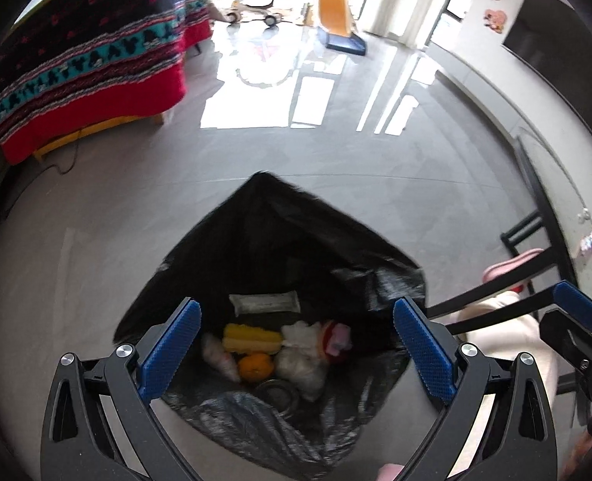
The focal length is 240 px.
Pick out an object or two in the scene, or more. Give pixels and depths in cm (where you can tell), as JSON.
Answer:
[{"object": "clear wrapper", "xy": [265, 303]}, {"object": "grey floor", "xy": [374, 179], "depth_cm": 72.3}]

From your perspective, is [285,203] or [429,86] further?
[429,86]

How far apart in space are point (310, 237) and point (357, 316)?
16.4cm

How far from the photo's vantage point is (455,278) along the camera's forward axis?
23.46 inches

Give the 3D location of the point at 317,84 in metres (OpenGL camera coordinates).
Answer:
(0.106, 0.787, -1.016)

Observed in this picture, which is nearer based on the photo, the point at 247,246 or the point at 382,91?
the point at 247,246

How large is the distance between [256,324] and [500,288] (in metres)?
0.444

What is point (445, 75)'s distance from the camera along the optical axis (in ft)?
5.526

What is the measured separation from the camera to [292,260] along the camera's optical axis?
1.317ft

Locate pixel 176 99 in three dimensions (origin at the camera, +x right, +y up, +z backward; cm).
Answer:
(-38.6, 45.2, -60.2)

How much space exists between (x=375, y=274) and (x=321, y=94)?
961 millimetres

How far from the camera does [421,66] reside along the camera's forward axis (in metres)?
1.837

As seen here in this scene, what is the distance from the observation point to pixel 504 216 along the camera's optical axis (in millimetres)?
801

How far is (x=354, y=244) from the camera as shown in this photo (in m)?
0.351

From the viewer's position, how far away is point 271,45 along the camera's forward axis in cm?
129.3

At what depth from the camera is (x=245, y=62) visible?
1.059 m

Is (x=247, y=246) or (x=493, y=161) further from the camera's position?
(x=493, y=161)

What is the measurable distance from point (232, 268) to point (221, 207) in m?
0.116
